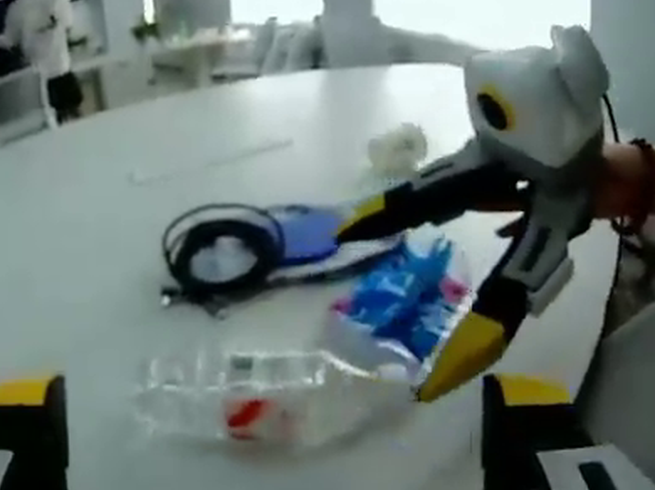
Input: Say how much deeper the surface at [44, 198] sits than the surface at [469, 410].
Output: Approximately 206 millimeters
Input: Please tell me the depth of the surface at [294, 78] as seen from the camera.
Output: Approximately 1193 millimeters
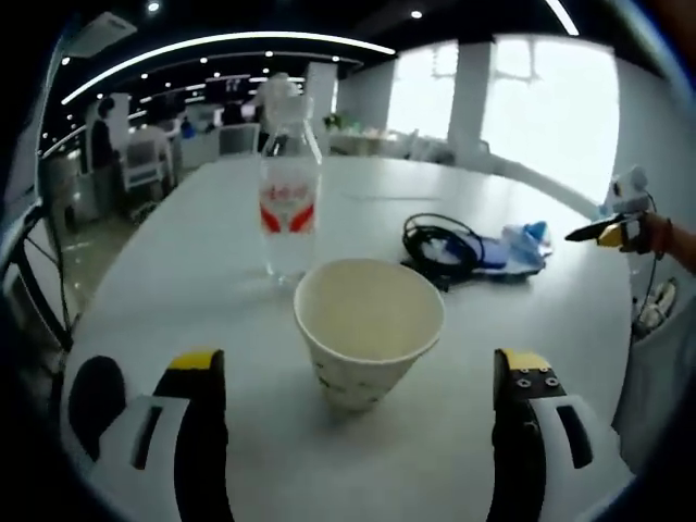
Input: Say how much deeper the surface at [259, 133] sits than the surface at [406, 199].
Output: Approximately 1568 millimeters
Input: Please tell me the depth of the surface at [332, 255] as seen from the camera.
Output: Approximately 280 millimeters
